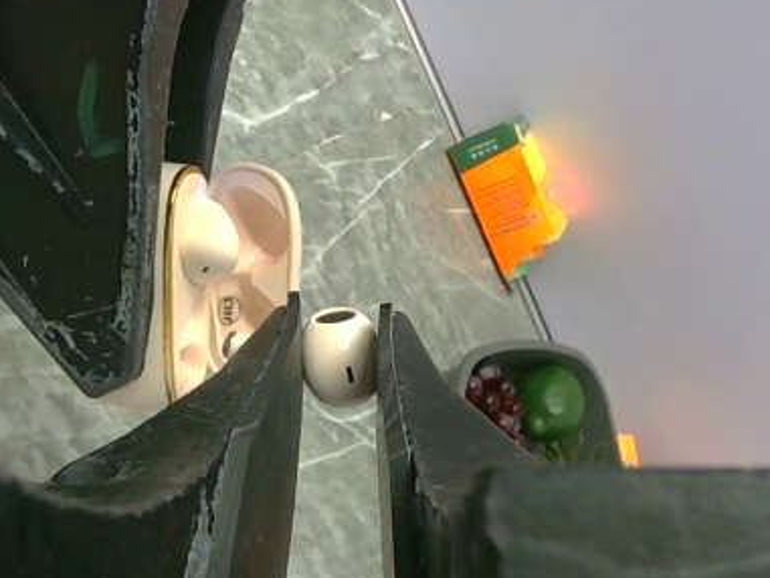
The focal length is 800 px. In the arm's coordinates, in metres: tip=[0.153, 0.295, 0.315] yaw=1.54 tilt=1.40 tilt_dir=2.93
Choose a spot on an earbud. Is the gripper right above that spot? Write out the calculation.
Earbud: at (340, 340)
Where the gripper would land: (338, 328)
Offset right in the image ≈ -0.002 m
Offset up in the image ≈ -0.003 m
Image right, in the arm's axes = (cos(yaw), sin(yaw)) = (cos(1.54), sin(1.54)) = (0.031, 1.000)
Image up, in the arm's axes = (-sin(yaw), cos(yaw)) = (-1.000, 0.031)
Move = offset right * image right + offset up * image up = -0.002 * (0.031, 1.000) + (-0.003) * (-1.000, 0.031) = (0.003, -0.002) m
Target = tip + move = (0.153, 0.295) + (0.003, -0.002) = (0.156, 0.293) m
Length of the move = sqrt(0.003^2 + (-0.002)^2) = 0.004 m
Lined up (within 0.02 m)? 0.004 < 0.02, so yes
